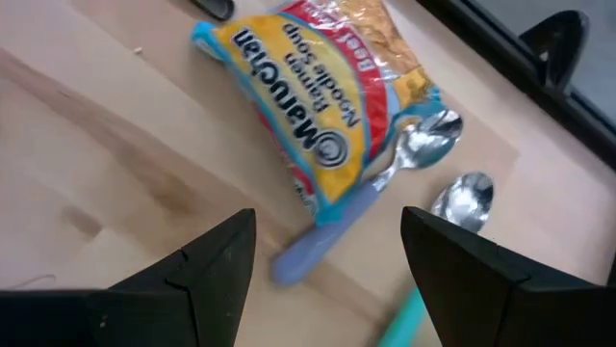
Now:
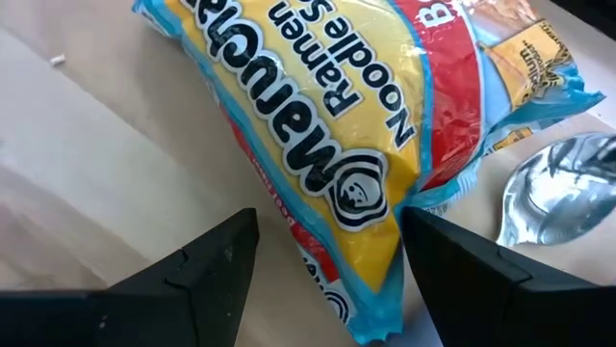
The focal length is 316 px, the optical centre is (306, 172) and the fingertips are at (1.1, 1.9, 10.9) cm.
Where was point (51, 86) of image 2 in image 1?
[133, 68]
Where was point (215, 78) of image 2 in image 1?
[252, 87]
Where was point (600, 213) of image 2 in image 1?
[440, 152]
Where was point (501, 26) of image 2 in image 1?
[397, 70]
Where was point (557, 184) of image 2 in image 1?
[419, 138]
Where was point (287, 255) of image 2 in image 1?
[280, 180]
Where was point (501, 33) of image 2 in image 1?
[397, 74]
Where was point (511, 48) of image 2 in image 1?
[402, 81]
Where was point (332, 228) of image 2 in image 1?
[313, 168]
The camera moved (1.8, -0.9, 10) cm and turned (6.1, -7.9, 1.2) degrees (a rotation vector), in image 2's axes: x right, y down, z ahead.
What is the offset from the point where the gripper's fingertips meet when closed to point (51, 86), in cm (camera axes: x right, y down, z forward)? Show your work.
Same point in image 1: (133, 68)
Lens distortion: small
Without the rotation = (133, 68) rotated by (-6.1, 7.9, -1.2) degrees = (188, 112)
Shift in x = 188 − 51 = 137 px
Pixels from centre = 188 − 306 = -118 px
Depth = (focal length × move right − pixels from centre × move ahead) / shift = (316 × 1.8 − (-118) × 10) / 137 = (568.8 − (-1180)) / 137 = 1748.8 / 137 = 12.8 cm
Right of the camera ≈ -10.5 cm
Down from the camera ≈ -3.5 cm
Offset = (right, down, depth) − fingertips = (-10.5, -3.5, 12.8) − (1.1, 1.9, 10.9) = (-11.6, -5.4, 1.9) cm
Between the fingers? no
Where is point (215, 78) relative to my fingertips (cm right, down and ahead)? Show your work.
Same point in image 1: (252, 87)
Lens distortion: small
Without the rotation = (252, 87) rotated by (-6.1, 7.9, -1.2) degrees = (295, 124)
Shift in x = 295 − 215 = 80 px
Pixels from centre = 295 − 306 = -11 px
Depth = (focal length × move right − pixels from centre × move ahead) / shift = (316 × 1.8 − (-11) × 10) / 80 = (568.8 − (-110)) / 80 = 678.8 / 80 = 8.5 cm
Right of the camera = (x − centre x) × depth / focal length = (215 − 306) × 8.5 / 316 = -2.4 cm
Down from the camera = (y − centre y) × depth / focal length = (78 − 172) × 8.5 / 316 = -2.5 cm
Offset = (right, down, depth) − fingertips = (-2.4, -2.5, 8.5) − (1.1, 1.9, 10.9) = (-3.5, -4.4, -2.4) cm
Between the fingers? no
